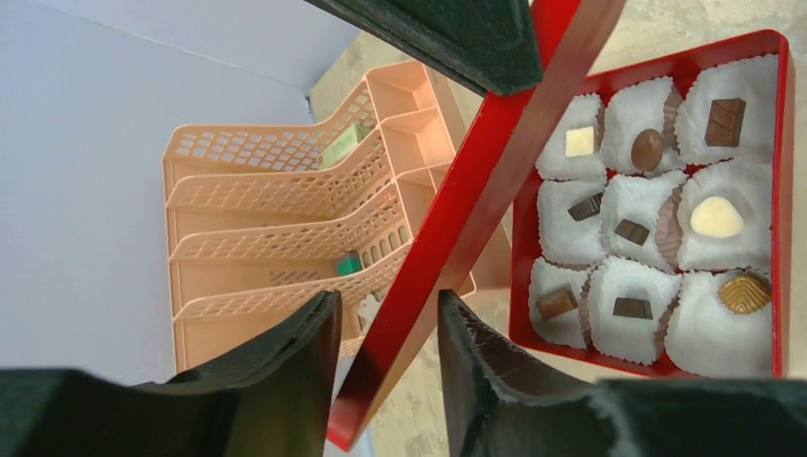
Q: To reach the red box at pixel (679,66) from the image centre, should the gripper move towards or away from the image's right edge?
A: Towards.
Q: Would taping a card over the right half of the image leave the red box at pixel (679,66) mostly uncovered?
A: No.
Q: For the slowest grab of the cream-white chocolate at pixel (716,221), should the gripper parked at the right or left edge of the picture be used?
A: Left.
